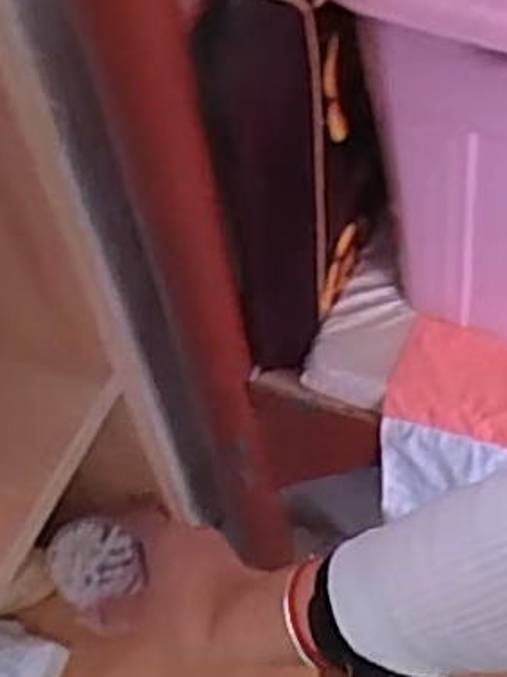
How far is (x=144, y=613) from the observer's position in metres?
0.603

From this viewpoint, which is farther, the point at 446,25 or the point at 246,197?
the point at 246,197

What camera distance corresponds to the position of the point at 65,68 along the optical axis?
912 millimetres

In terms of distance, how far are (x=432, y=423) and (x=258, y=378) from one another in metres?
0.202

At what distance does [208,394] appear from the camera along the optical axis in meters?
1.142

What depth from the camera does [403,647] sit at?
1.509ft

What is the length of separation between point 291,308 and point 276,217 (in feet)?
0.395

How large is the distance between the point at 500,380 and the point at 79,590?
1.842 ft

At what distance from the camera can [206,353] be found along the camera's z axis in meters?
1.124

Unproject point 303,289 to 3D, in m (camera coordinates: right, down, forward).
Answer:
(0.051, -0.048, 1.067)

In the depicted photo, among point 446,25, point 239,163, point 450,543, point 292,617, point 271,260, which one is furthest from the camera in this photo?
point 271,260

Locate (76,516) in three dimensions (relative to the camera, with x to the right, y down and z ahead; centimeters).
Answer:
(-10.9, 11.1, 65.5)

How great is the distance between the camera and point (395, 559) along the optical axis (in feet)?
1.520

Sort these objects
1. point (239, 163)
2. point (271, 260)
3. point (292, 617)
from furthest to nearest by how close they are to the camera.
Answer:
point (271, 260) > point (239, 163) > point (292, 617)

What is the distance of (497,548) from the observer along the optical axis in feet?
1.360

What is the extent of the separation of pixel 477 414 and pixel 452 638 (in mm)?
587

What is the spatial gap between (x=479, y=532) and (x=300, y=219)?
23.94 inches

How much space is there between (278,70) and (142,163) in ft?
0.608

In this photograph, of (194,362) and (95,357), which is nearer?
(95,357)

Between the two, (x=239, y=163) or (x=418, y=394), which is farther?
(x=418, y=394)

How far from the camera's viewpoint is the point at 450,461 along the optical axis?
3.469ft

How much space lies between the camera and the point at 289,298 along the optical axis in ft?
3.503

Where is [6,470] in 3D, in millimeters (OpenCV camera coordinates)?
(-117, 64, 511)
